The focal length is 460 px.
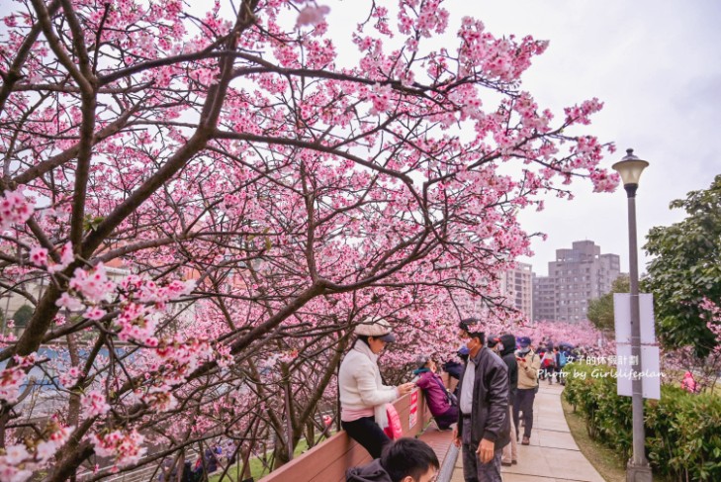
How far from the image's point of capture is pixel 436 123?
11.8ft

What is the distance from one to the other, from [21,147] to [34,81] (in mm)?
603

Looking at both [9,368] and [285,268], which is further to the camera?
[285,268]

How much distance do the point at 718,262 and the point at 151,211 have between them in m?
13.0

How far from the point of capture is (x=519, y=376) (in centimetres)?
786

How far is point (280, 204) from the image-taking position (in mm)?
6723

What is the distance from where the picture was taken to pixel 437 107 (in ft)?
11.3

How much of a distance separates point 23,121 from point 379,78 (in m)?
2.35

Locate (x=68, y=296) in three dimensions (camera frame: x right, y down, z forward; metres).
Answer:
(-1.06, 0.20, 1.68)

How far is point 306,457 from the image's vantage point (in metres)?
2.95

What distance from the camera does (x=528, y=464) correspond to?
699cm

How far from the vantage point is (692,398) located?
6.01 metres

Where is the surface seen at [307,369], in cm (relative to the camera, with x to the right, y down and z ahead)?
(-139, 334, 1195)

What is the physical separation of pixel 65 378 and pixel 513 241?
3877mm

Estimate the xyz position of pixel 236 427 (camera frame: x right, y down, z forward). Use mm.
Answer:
(-2325, 3497, 8648)

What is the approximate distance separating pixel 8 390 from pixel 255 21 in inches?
75.8

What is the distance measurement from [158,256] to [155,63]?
4419 millimetres

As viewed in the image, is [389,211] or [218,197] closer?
[218,197]

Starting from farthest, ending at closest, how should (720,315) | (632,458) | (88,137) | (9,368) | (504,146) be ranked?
1. (720,315)
2. (632,458)
3. (504,146)
4. (88,137)
5. (9,368)

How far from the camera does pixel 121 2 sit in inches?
149

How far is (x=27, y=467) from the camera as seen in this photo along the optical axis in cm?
151

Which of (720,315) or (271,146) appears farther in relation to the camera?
(720,315)

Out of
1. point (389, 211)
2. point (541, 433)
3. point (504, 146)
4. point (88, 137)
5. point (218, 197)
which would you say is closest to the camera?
point (88, 137)
